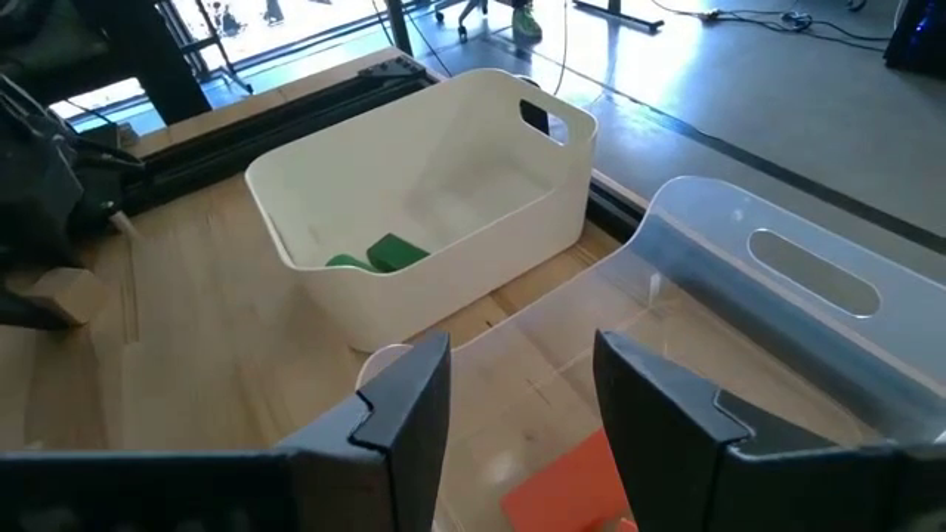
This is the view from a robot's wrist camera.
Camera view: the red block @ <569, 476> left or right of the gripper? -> Right
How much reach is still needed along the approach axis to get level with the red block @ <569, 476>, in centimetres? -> 6 centimetres
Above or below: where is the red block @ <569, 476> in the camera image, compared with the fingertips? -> Below
